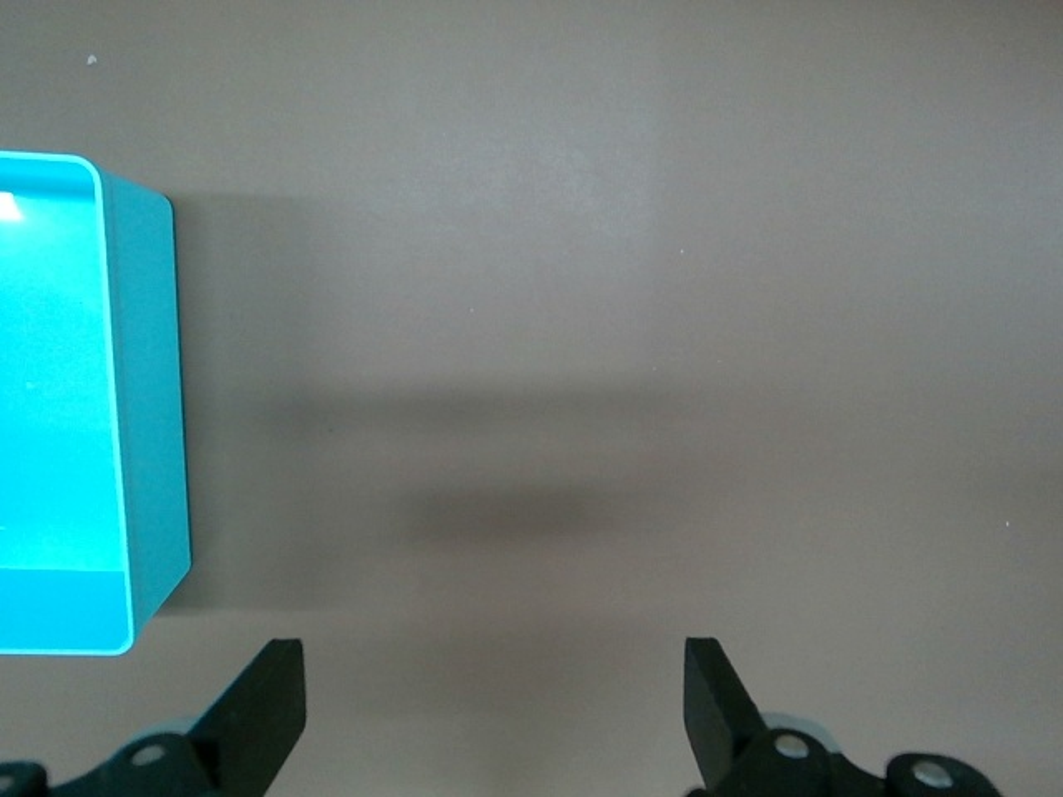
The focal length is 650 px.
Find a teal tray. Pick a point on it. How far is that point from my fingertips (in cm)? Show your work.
Where the fingertips would meet: pixel (496, 649), depth ≈ 16.4 cm
Teal tray: pixel (150, 415), depth ≈ 44.3 cm
Ahead = object depth − fingertip depth = 44.3 − 16.4 = 27.9 cm
Right of the fingertips ≈ -25.8 cm
Down from the fingertips ≈ -5.5 cm
Distance = √(ahead² + right² + down²) = √(27.9² + (-25.8)² + (-5.5)²) = 38.4 cm
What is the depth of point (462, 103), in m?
0.46
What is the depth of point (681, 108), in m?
0.47
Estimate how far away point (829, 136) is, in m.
0.47
